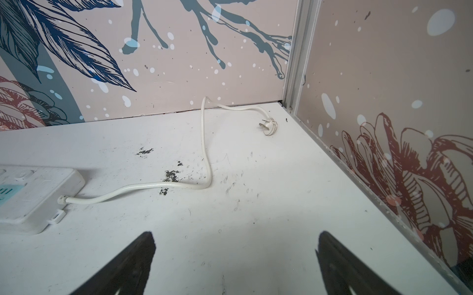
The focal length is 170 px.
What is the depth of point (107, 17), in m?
0.343
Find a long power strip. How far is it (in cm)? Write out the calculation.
Pixel: (40, 188)
Edges: (40, 232), (42, 167)
Size in the image = sqrt((42 - 40)^2 + (232 - 167)^2) = 65 px
Physical size: about 8.7 cm
Depth = focal length * physical size / size in the image = 170 * 8.7 / 65 = 22.8 cm
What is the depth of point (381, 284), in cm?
6.0
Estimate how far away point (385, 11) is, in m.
0.233
